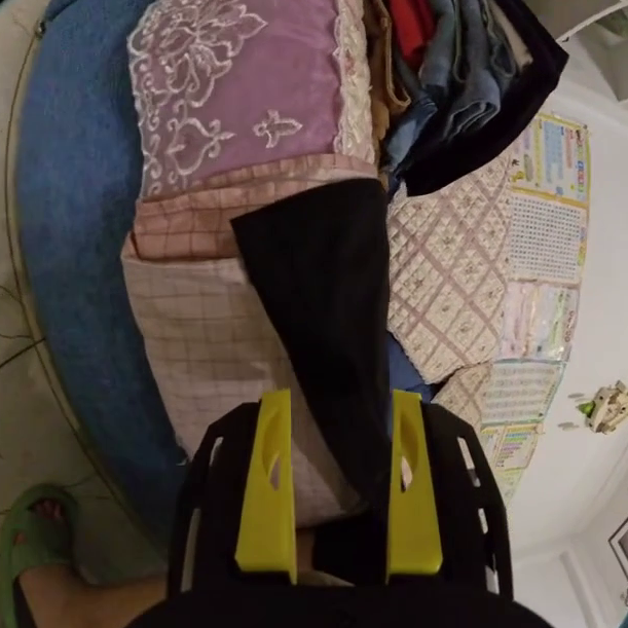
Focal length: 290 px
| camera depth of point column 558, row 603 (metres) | 1.67 |
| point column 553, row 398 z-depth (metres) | 2.08 |
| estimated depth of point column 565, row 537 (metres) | 2.58 |
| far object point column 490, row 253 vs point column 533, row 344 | point column 533, row 344 |
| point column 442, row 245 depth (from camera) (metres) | 1.23 |
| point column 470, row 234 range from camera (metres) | 1.27 |
